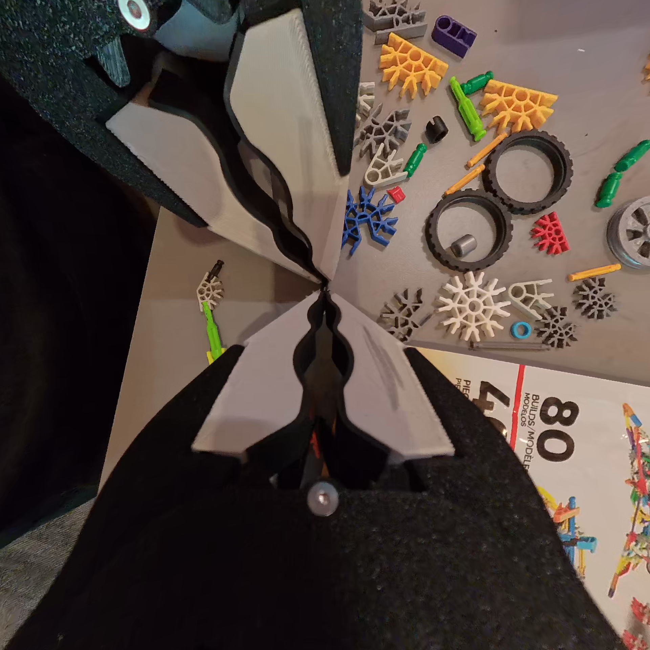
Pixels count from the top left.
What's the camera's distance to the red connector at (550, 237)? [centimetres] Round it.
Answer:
In this image, the depth of the red connector at (550, 237) is roughly 15 centimetres.
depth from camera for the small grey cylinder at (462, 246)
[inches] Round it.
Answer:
From the lens, the small grey cylinder at (462, 246) is about 6 inches away.
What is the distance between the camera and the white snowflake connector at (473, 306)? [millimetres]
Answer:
The distance from the camera to the white snowflake connector at (473, 306) is 153 millimetres.
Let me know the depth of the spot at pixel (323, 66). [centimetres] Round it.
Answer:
From the lens, the spot at pixel (323, 66) is about 7 centimetres away.
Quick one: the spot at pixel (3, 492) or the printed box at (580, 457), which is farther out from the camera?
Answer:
Of the printed box at (580, 457) and the spot at pixel (3, 492), the one sitting further away is the spot at pixel (3, 492).
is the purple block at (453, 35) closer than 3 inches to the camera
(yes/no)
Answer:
no
